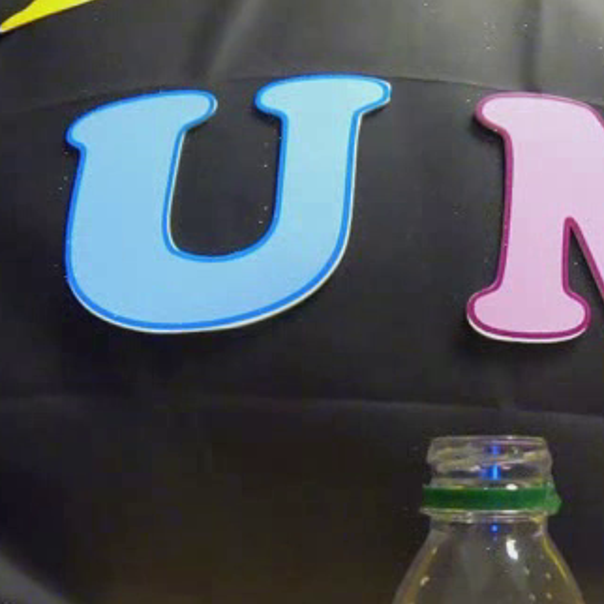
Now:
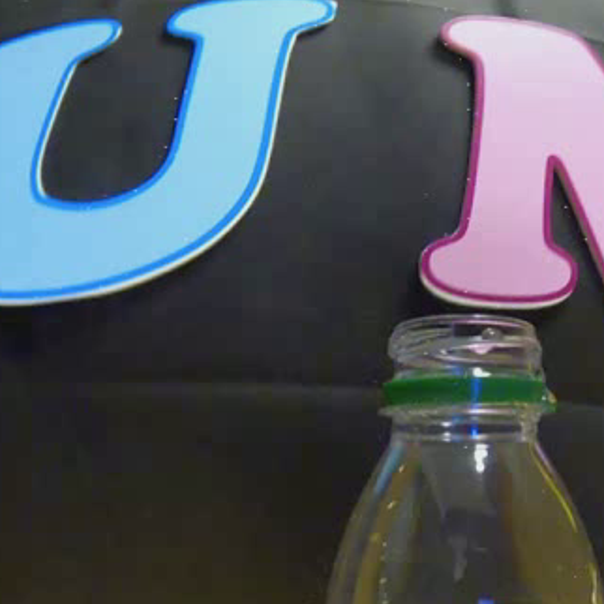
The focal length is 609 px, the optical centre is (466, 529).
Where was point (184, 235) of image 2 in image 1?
[288, 286]
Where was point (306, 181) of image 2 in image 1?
[377, 240]
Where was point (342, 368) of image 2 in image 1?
[410, 388]
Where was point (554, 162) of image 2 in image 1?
[570, 222]
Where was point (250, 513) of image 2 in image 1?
[338, 498]
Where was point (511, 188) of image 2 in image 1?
[536, 246]
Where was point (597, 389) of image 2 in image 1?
out of view
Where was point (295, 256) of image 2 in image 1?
[373, 304]
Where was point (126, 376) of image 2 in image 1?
[245, 392]
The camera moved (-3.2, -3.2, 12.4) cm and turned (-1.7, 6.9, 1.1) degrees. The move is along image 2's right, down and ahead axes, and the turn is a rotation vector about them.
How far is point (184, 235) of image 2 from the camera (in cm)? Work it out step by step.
In image 1: (288, 286)
Lens distortion: too large to triangulate
Depth by eye ~ 31.1 cm
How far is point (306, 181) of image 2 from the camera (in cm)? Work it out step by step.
In image 1: (377, 240)
Lens distortion: too large to triangulate
Depth by eye ~ 32.4 cm
